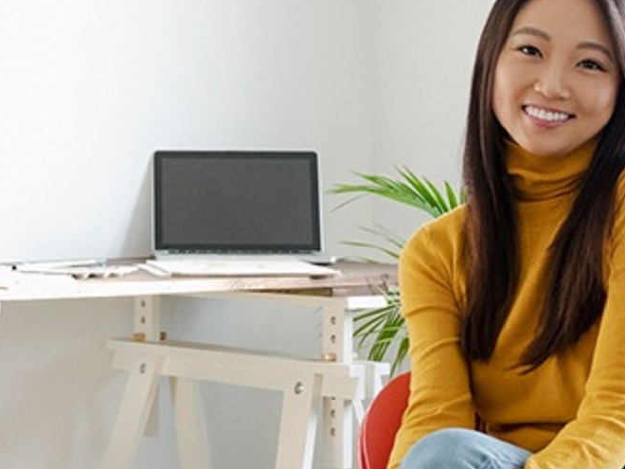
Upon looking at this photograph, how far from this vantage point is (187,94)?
3.78m

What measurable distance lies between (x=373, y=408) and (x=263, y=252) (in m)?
1.26

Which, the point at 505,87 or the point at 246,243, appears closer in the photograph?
the point at 505,87

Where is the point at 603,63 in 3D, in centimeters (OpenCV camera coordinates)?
(31, -18, 209)

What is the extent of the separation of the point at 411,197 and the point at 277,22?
63 cm

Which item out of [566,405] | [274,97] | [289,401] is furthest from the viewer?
[274,97]

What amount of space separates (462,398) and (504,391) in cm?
5

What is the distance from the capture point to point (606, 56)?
2.09 meters

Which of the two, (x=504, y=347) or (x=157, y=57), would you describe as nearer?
(x=504, y=347)

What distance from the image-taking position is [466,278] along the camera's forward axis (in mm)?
2178

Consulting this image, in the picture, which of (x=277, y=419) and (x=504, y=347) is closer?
(x=504, y=347)

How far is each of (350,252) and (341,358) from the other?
0.86 meters

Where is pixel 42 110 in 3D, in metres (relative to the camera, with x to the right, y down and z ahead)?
(-0.50, -0.23, 3.55)

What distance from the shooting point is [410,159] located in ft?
13.2

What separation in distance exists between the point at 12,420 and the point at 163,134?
0.63m

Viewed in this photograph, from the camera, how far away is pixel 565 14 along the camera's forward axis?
2.09 m

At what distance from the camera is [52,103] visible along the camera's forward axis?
3570 mm

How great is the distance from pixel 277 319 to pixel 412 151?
446mm

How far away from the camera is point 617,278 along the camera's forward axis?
203 cm

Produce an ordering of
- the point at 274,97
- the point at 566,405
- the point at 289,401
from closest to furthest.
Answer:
1. the point at 566,405
2. the point at 289,401
3. the point at 274,97

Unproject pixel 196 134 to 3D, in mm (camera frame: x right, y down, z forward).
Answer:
(-228, -197, 3803)

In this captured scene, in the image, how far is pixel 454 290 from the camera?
220 centimetres

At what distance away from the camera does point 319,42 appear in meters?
4.00
